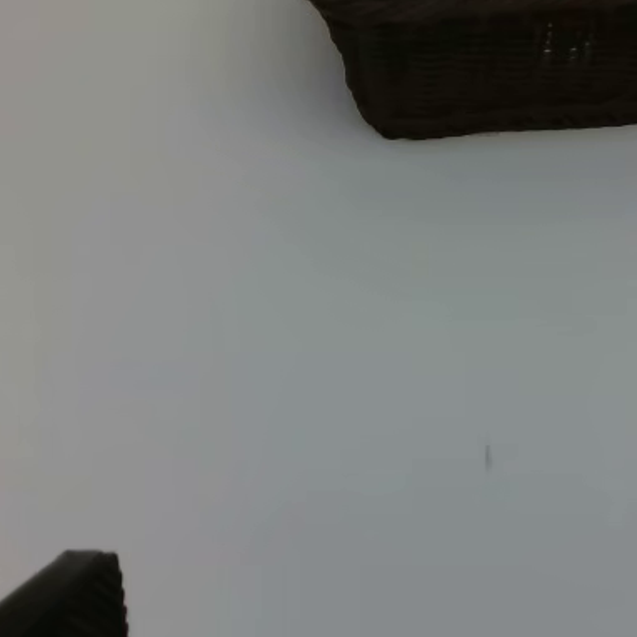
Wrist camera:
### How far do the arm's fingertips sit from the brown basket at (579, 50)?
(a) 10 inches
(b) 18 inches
a

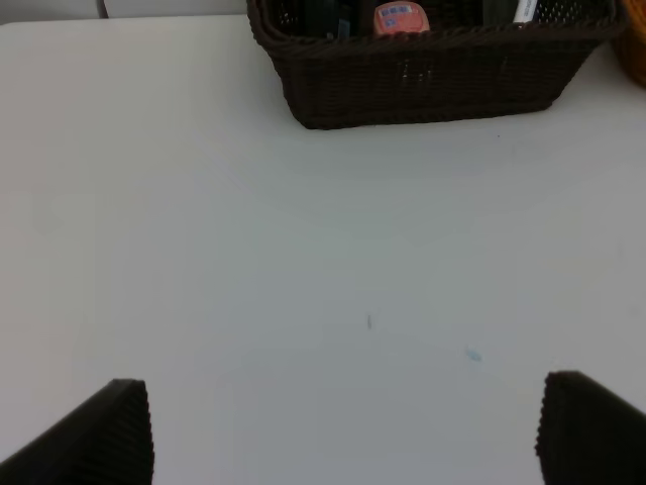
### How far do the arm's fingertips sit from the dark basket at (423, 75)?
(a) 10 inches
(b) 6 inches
a

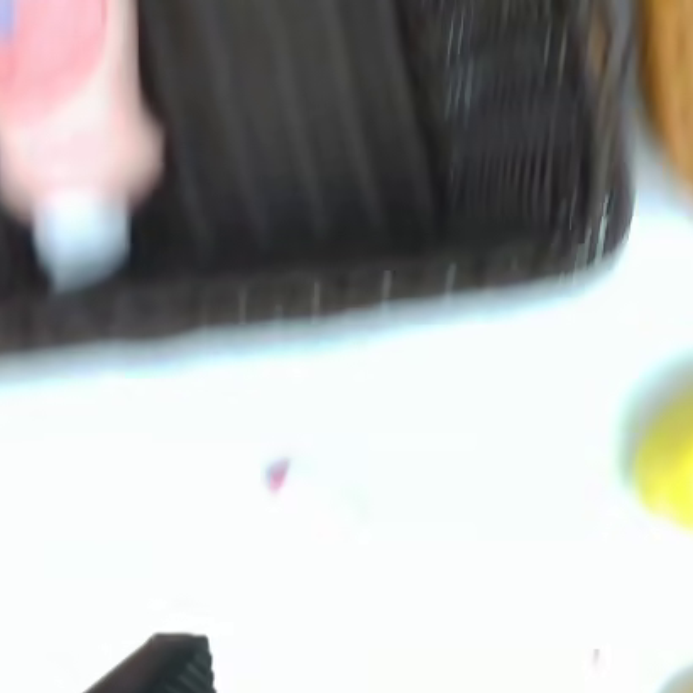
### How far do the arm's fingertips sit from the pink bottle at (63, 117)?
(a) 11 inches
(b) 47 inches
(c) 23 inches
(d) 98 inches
a

